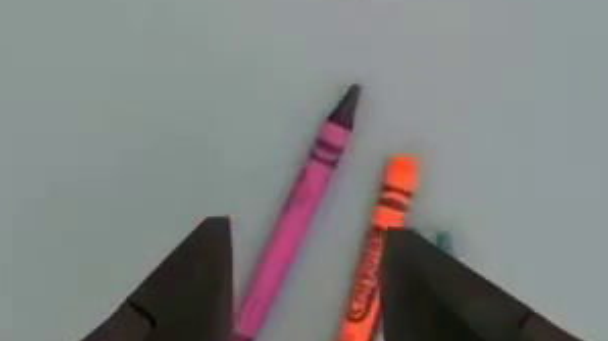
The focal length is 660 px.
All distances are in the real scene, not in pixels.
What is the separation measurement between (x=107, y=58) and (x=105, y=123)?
1.9cm

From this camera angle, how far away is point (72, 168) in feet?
0.63

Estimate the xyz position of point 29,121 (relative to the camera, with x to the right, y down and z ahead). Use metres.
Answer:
(-0.081, -0.014, 0.189)

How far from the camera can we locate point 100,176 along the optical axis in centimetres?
19.4

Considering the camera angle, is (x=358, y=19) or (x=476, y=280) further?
(x=358, y=19)

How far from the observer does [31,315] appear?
0.20m

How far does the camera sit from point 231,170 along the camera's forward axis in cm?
19.7

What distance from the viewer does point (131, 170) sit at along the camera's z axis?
194mm

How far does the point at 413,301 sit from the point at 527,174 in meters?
0.13

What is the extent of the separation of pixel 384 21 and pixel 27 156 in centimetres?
11.2

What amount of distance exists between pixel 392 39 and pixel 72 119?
97mm

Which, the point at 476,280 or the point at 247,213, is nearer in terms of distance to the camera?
the point at 476,280

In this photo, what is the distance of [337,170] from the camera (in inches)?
7.87

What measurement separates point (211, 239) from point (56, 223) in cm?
11.7

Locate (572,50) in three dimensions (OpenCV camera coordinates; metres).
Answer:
(0.079, -0.036, 0.201)

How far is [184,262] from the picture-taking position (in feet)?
0.28

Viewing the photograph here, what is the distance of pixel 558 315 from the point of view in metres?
0.21

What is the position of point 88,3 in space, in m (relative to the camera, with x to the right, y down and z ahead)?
(-0.062, -0.048, 0.184)

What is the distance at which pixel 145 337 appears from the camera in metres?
0.07

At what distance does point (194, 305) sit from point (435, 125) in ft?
0.45
